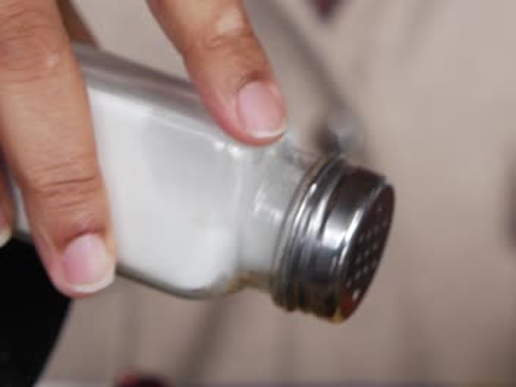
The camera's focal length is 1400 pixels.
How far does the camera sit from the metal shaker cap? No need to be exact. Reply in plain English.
The metal shaker cap sits 0.28 m from the camera.
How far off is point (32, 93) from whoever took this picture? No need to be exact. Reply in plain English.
In camera coordinates, point (32, 93) has a depth of 0.27 m.
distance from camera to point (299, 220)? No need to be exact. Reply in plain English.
As far as I can tell, point (299, 220) is 0.28 m from the camera.
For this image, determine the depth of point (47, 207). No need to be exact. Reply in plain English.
The distance between the lens and point (47, 207) is 0.27 m.
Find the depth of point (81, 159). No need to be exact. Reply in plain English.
Relative to the camera, point (81, 159) sits at a depth of 0.27 m.
